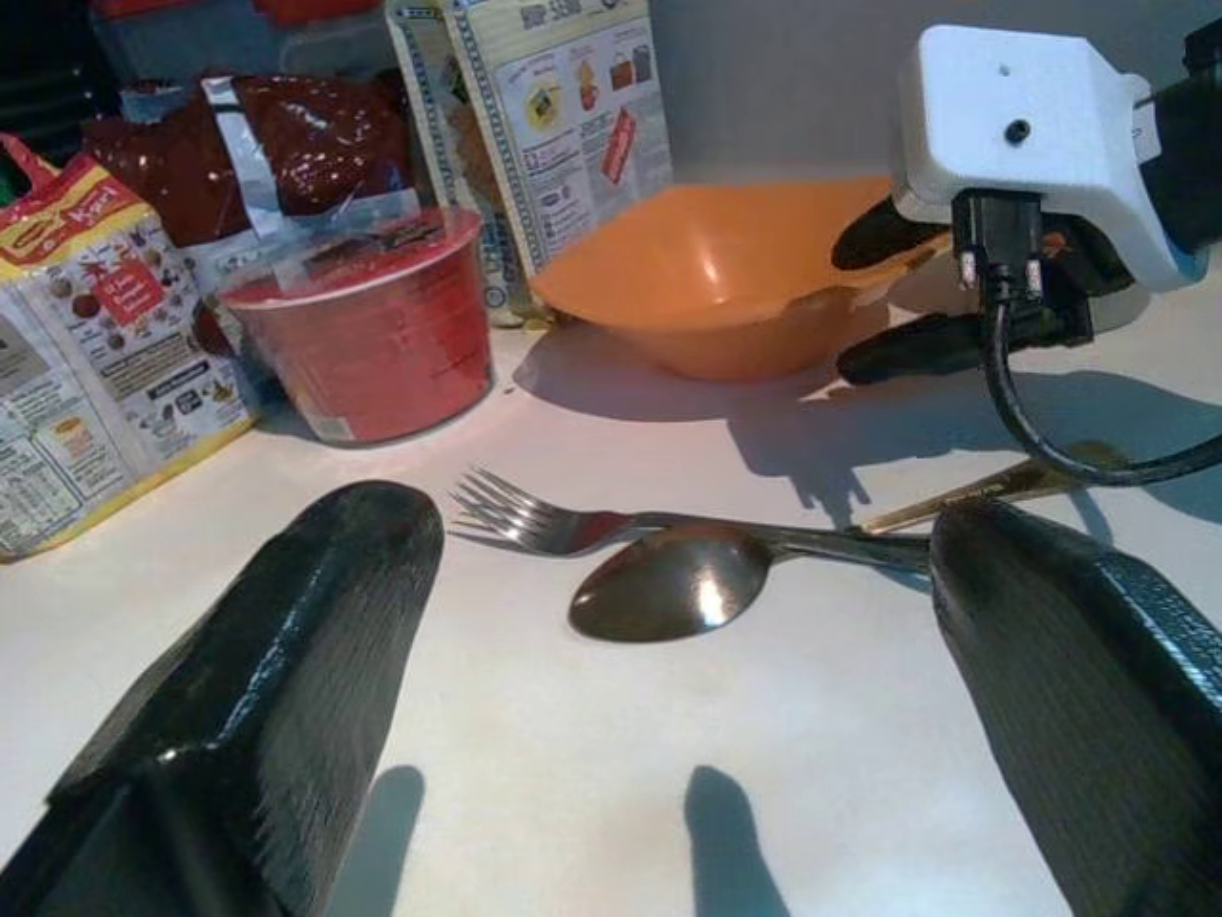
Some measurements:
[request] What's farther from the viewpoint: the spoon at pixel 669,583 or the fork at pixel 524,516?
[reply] the fork
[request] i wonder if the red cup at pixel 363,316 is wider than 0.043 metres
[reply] yes
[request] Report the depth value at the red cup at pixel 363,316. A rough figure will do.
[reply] 0.33 metres
